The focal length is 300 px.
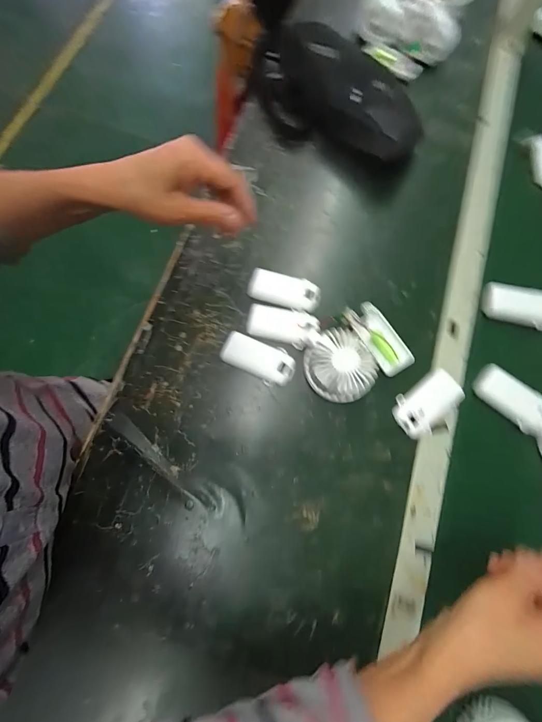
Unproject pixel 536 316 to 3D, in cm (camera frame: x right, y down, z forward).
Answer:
(38.3, -6.4, 43.7)

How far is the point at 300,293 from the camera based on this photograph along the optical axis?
42.1 cm

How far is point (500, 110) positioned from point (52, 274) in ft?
4.064

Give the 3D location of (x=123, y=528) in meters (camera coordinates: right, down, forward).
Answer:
(-0.171, 0.194, 0.352)

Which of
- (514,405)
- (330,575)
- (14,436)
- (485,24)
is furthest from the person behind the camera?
(485,24)

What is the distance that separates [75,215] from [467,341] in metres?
0.491

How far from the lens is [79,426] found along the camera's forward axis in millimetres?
439

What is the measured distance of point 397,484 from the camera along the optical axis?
0.373 metres

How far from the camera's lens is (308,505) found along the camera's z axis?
0.366 m

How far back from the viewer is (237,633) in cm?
33.0

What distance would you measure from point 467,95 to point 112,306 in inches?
45.19

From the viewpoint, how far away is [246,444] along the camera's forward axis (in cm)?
38.2

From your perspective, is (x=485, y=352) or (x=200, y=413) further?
(x=485, y=352)

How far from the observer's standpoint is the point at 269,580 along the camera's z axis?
34.7cm

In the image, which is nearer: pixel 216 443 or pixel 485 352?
pixel 216 443

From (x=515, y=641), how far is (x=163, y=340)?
0.445 m

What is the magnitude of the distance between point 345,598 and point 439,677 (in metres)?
0.133

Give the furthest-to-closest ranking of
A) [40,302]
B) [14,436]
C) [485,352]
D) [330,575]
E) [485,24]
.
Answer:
1. [40,302]
2. [485,24]
3. [485,352]
4. [330,575]
5. [14,436]

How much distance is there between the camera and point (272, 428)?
388mm

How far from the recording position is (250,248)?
449 mm

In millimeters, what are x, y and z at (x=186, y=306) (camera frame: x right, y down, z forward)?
(-118, -77, 426)

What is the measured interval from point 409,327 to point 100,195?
38.3 cm
